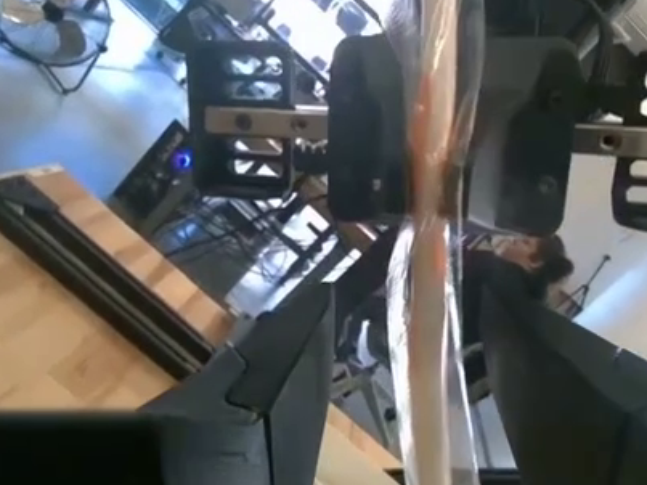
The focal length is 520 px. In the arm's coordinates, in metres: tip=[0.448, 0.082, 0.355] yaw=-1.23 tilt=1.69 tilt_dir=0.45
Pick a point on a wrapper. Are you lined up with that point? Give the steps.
Wrapper: pixel (431, 395)
Going straight down, the gripper lands at: (412, 301)
Gap right in the image ≈ 0.015 m
Gap up in the image ≈ -0.004 m
Image right, in the arm's axes = (cos(yaw), sin(yaw)) = (cos(-1.23), sin(-1.23)) = (0.334, -0.942)
Image up, in the arm's axes = (-sin(yaw), cos(yaw)) = (0.942, 0.334)
Move = gap right × image right + gap up × image up = 0.015 × (0.334, -0.942) + (-0.004) × (0.942, 0.334) = (0.001, -0.015) m
Goal = tip + move = (0.448, 0.082) + (0.001, -0.015) = (0.449, 0.067) m
Distance to move = √(0.001² + (-0.015)²) = 0.015 m
Lined up (within 0.02 m)? 0.015 < 0.02, so yes
